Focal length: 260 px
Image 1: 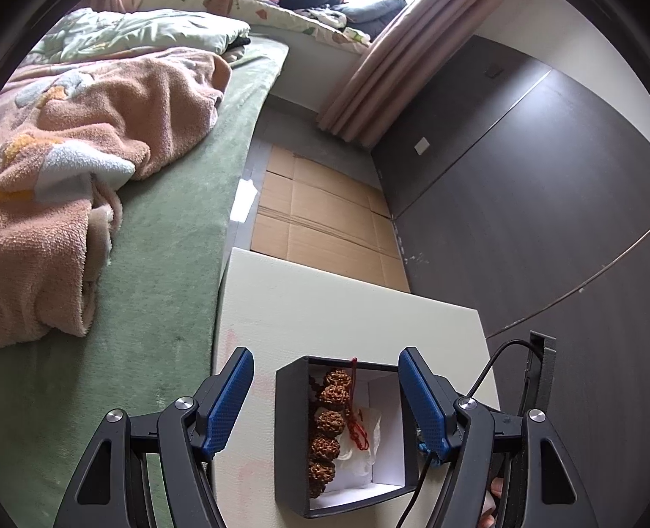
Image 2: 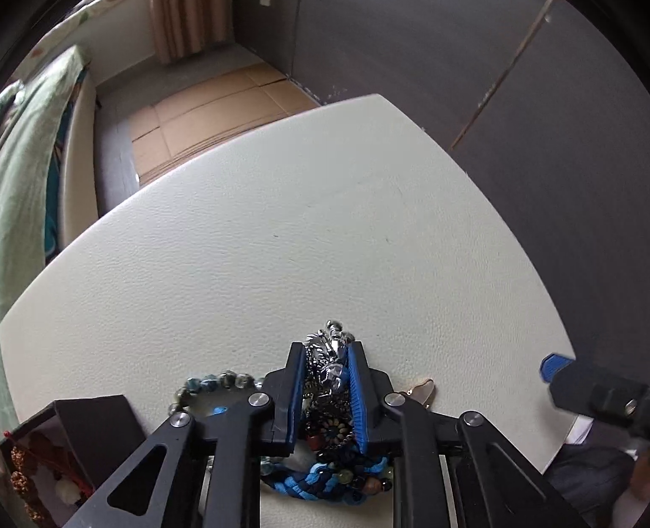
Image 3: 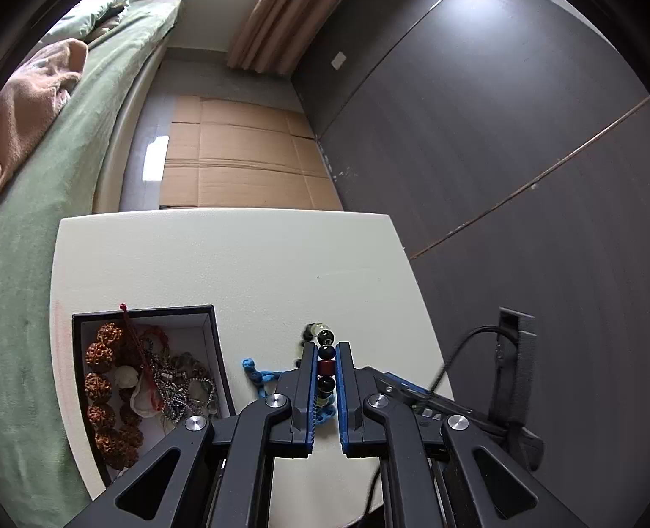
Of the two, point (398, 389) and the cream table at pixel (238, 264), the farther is the cream table at pixel (238, 264).
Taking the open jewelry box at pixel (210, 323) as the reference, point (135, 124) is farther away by 44.5 cm.
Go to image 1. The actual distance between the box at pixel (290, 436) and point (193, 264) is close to 16.7 cm.
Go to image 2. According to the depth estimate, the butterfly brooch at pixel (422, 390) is 11.9 cm from the camera.
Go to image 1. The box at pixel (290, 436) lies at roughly 14.5 cm from the camera.
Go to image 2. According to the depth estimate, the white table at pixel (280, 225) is 14.5 cm from the camera.
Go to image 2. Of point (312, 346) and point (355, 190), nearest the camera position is point (312, 346).
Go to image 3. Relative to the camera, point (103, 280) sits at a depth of 16.2 cm.
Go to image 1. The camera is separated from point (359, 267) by 98.9 cm.
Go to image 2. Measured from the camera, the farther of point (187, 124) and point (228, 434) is point (187, 124).
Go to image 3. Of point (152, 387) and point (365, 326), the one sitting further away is point (365, 326).
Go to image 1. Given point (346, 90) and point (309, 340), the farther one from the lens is point (346, 90).
